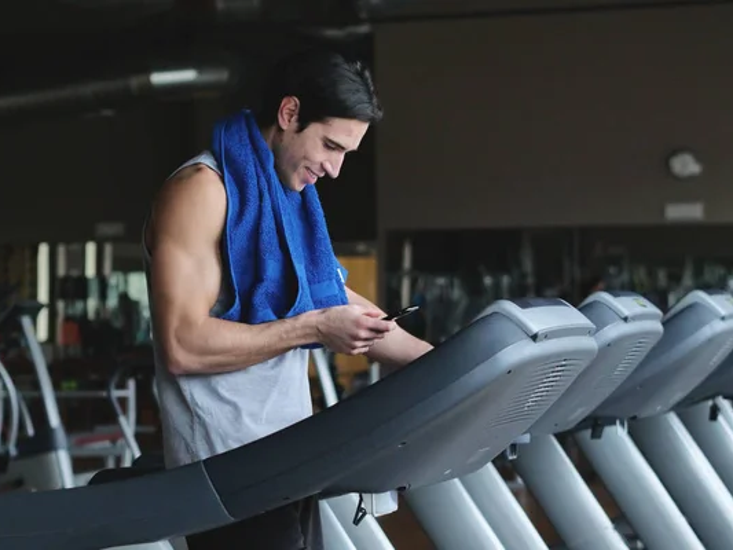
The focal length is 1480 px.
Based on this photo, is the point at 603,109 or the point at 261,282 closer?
the point at 261,282

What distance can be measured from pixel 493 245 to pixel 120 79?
279 centimetres

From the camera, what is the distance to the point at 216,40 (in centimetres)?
1022

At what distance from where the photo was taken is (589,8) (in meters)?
10.1

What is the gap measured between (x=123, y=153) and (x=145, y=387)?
2.02 metres

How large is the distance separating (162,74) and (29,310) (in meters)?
5.96

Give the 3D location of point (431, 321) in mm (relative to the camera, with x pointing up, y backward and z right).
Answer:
(-321, -10292, 451)

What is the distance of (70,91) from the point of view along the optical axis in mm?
10008

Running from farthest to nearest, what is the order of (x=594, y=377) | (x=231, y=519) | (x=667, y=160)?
1. (x=667, y=160)
2. (x=594, y=377)
3. (x=231, y=519)

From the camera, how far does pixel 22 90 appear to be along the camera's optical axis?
33.1 ft

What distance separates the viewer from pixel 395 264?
1046 cm

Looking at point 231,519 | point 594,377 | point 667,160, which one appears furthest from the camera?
point 667,160

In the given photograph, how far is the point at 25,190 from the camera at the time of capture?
11.6 m

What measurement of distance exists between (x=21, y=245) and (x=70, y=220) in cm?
44

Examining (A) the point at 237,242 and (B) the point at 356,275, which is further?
(B) the point at 356,275

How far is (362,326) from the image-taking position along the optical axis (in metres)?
1.90

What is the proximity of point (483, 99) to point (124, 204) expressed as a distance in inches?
120

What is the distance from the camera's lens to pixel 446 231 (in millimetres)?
10315

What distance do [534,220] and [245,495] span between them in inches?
332

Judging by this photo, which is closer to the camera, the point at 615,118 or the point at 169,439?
the point at 169,439

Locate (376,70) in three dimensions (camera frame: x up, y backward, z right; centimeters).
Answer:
(145, -1048, 7)

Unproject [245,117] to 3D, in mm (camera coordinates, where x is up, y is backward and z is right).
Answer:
(226, -2121, -174)

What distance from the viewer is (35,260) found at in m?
11.5
